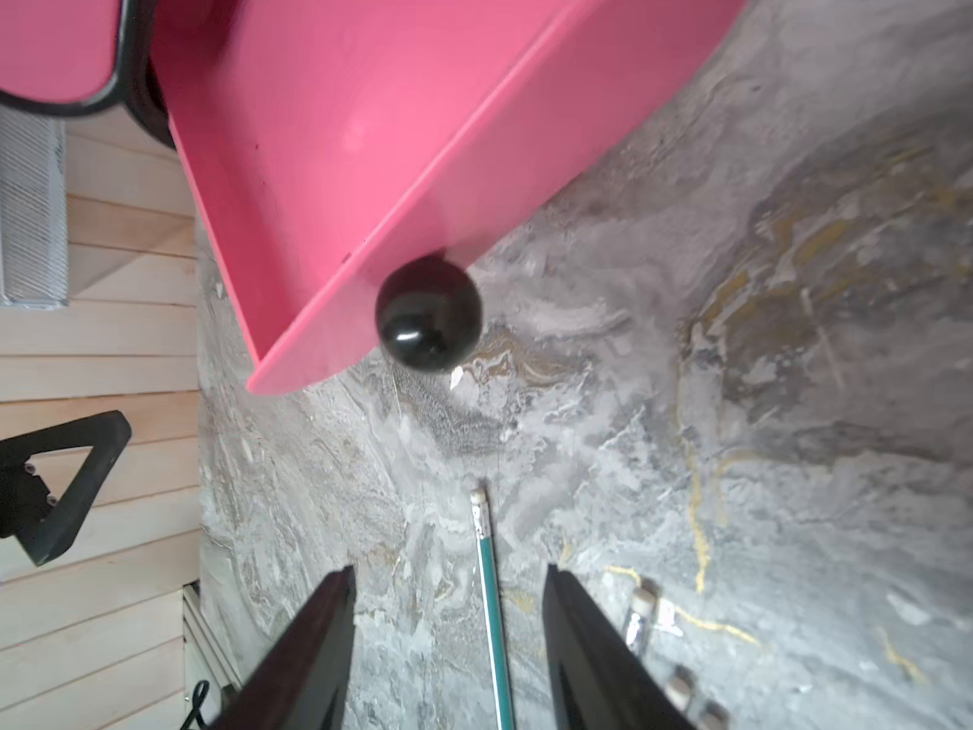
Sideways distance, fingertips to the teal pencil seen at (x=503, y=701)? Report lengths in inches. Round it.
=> Right 1 inch
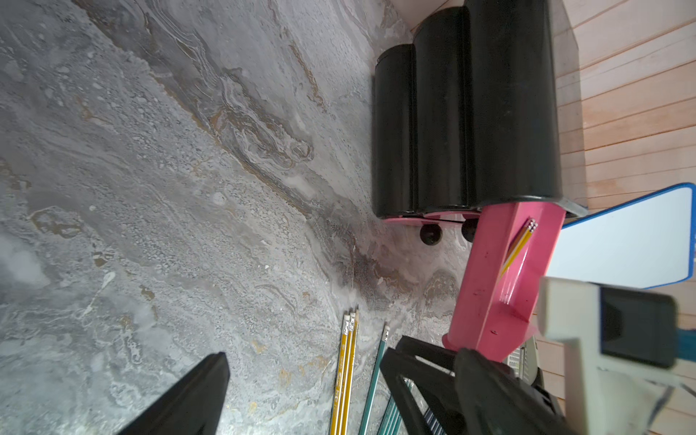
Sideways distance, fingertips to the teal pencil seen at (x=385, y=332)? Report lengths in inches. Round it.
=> Right 2 inches
